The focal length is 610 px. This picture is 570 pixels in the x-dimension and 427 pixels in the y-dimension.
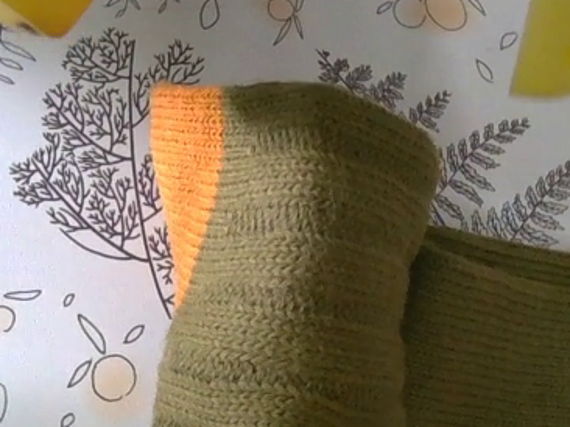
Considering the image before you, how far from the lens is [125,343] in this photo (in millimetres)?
122

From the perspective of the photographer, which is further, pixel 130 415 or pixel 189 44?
pixel 189 44

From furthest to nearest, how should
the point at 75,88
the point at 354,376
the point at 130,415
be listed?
the point at 75,88, the point at 130,415, the point at 354,376

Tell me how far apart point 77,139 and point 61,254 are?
26 mm

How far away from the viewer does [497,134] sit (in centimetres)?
15.1

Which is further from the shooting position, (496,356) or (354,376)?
(496,356)

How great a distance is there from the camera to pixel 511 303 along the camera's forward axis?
12.8 centimetres

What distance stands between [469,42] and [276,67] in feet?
0.168

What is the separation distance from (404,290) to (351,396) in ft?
0.079

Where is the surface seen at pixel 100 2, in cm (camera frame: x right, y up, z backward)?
(-4.4, 5.0, -14.6)

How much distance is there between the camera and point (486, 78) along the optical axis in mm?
156

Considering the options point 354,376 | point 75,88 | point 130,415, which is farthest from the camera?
point 75,88

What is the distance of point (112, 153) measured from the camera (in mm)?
135

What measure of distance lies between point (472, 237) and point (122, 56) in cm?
9.0

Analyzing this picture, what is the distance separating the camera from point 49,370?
0.118 meters

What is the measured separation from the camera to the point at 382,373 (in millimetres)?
94

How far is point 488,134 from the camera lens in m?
0.151

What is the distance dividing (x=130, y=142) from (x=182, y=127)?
2.7cm

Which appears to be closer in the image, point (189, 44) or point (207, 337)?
point (207, 337)

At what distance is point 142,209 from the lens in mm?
131

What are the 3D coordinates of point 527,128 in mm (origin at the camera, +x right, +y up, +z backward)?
(60, 21, -153)

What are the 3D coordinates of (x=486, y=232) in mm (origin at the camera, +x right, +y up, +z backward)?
(47, -5, -142)
